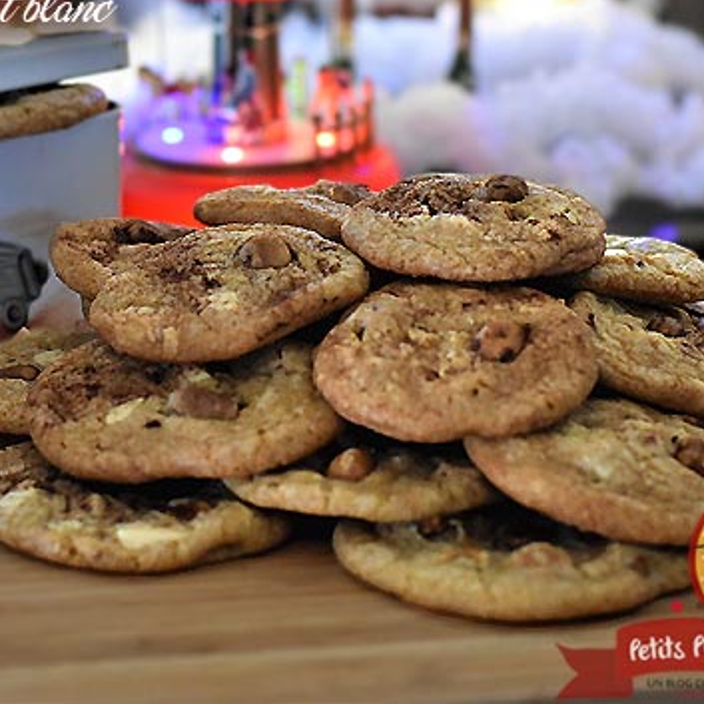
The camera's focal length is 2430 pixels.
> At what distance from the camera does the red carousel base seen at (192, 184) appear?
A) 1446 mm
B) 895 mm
B) 895 mm
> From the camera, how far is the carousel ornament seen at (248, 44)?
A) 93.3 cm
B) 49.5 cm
A) 93.3 cm
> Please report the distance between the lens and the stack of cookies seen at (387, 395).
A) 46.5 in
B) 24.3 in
B) 24.3 in
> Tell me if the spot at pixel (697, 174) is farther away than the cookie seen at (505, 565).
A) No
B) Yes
B) Yes
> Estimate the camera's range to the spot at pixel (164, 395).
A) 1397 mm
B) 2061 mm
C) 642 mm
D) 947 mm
C) 642 mm
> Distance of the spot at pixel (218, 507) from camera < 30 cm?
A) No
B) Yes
A) No
